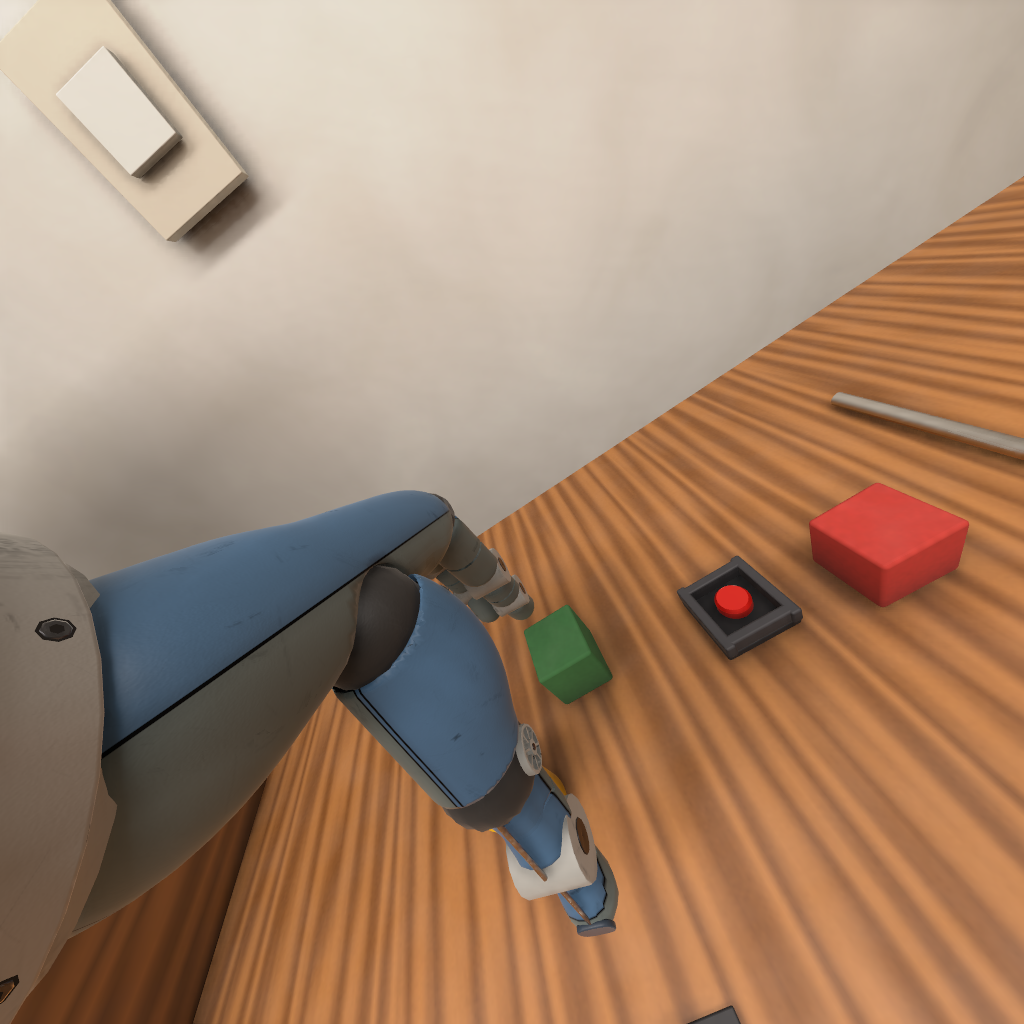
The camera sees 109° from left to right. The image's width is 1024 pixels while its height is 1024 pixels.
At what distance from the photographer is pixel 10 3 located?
0.51m

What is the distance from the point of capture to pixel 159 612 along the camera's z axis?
2.56 inches

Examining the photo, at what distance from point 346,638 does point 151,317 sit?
1.00 m

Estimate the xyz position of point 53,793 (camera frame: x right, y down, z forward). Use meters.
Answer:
(-0.059, 0.036, 0.047)

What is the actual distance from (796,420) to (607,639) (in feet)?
1.05

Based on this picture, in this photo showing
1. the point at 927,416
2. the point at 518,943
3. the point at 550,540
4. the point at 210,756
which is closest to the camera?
the point at 210,756

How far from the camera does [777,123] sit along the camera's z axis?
30.45 inches

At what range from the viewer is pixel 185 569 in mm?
76

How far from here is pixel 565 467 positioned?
43.30 inches

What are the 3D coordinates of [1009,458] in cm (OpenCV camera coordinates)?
(37.2, -4.0, 27.3)

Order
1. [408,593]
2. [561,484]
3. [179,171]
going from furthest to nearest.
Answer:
1. [179,171]
2. [561,484]
3. [408,593]

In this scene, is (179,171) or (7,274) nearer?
(179,171)

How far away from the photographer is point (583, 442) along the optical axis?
1069 mm

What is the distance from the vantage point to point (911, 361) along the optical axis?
1.229ft

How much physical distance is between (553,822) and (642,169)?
107.7 cm

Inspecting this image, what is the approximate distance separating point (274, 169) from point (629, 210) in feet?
2.29

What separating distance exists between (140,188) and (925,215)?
1728 millimetres

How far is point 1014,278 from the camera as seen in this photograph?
1.234ft

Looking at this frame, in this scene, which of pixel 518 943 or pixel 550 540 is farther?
pixel 550 540

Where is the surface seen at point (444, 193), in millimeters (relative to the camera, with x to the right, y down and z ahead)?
(-133, -626, 716)

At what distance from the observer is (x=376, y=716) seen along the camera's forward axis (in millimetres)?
107

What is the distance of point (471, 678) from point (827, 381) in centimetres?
51.9

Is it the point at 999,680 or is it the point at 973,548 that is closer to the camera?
the point at 999,680
